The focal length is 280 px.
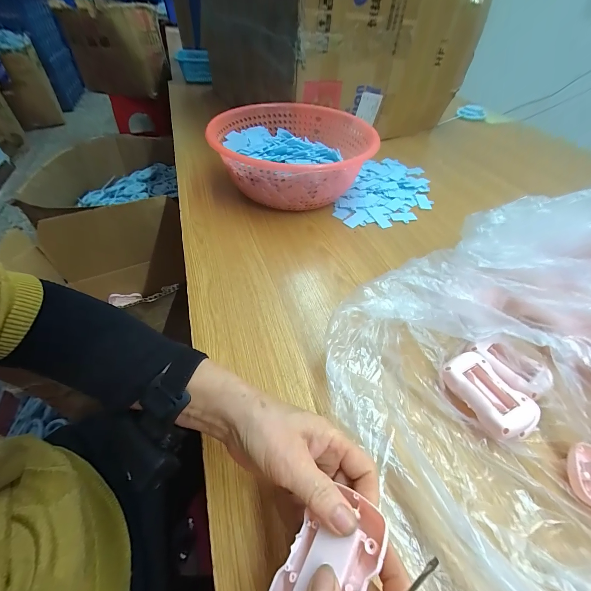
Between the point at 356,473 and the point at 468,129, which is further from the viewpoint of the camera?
the point at 468,129

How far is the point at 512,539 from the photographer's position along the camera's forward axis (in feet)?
0.753

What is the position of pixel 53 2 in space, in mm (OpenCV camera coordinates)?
(-1408, -1708, 1604)

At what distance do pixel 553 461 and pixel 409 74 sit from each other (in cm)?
93.3

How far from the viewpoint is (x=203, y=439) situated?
272 millimetres

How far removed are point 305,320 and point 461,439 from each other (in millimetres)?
216

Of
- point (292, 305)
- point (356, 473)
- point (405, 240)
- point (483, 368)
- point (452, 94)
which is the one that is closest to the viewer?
point (356, 473)

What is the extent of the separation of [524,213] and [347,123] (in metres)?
0.478

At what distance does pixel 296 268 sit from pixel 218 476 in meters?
0.297

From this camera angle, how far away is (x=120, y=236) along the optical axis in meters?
0.860

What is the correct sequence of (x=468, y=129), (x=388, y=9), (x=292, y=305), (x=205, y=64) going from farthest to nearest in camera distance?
(x=205, y=64) → (x=468, y=129) → (x=388, y=9) → (x=292, y=305)

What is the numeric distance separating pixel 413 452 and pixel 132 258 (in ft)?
3.177

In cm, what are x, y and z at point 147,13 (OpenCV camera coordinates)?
(-85.1, -161.8, 157.9)

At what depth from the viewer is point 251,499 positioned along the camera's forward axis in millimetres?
244

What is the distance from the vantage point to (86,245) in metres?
0.890

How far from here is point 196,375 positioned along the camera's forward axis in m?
0.228

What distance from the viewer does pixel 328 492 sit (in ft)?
0.596

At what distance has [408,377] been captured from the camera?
332 mm

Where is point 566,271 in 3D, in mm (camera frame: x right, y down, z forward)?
(339, -30, 344)

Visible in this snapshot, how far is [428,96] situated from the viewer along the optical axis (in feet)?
2.718

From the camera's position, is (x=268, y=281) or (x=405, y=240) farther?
(x=405, y=240)

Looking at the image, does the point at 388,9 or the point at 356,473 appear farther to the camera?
the point at 388,9

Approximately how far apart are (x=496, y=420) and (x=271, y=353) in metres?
0.243
